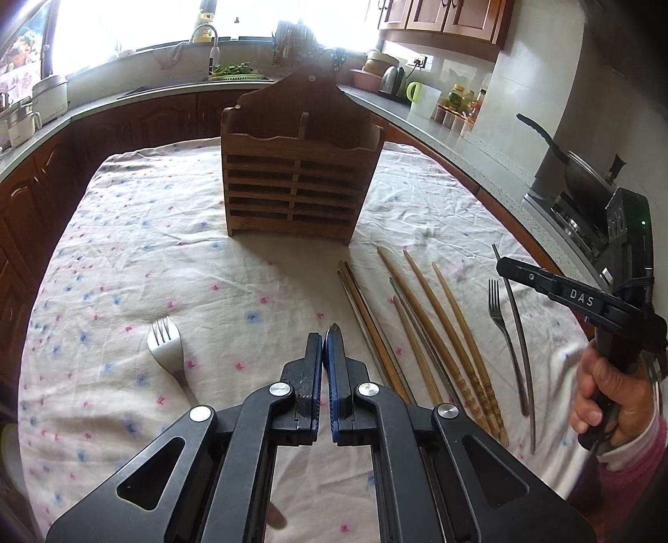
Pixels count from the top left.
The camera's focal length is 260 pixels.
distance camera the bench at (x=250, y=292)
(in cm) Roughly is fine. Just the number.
22
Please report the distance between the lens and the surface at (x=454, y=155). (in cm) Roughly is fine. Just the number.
57
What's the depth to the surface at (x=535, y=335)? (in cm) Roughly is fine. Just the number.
25
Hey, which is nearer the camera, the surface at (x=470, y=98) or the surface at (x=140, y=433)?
surface at (x=140, y=433)
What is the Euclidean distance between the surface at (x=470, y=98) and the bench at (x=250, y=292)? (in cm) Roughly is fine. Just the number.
135
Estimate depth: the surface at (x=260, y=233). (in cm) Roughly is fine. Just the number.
28
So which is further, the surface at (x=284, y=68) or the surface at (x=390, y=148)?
surface at (x=284, y=68)
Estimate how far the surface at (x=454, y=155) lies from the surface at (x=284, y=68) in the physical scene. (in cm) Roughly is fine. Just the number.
122
